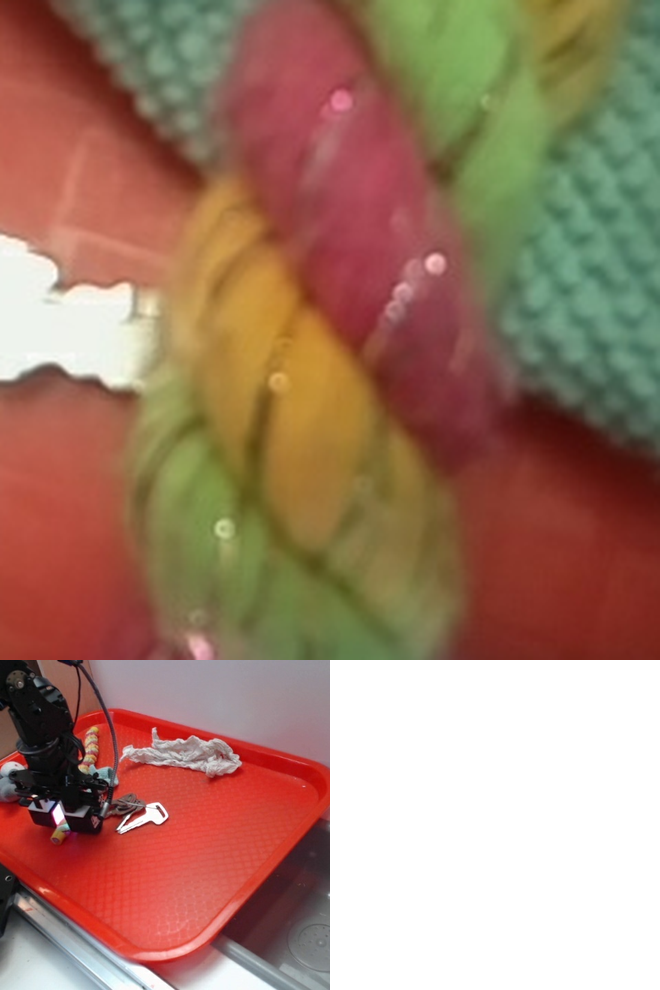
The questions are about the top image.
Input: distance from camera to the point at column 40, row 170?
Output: 2.7 inches
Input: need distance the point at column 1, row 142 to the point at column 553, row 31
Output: 1.5 inches
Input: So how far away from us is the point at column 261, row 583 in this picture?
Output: 2.0 inches
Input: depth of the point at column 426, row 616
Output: 2.0 inches
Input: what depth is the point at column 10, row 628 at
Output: 2.5 inches
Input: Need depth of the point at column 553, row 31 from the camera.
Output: 2.0 inches
